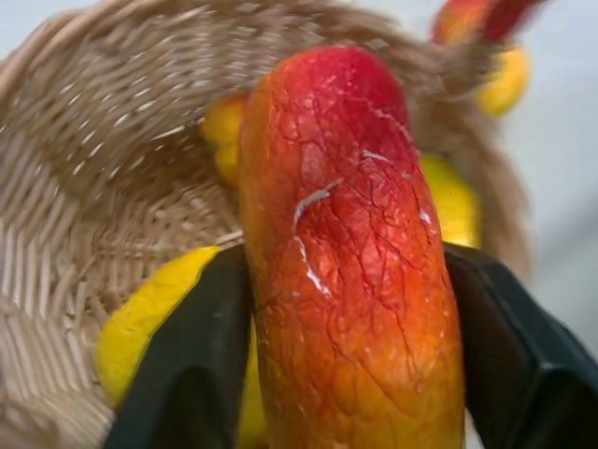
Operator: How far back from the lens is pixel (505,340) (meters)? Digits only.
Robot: 0.060
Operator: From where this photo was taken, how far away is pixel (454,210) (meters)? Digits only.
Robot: 0.161
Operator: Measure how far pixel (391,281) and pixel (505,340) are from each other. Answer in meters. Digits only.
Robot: 0.021
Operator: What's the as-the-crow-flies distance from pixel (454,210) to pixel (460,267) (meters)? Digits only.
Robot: 0.095
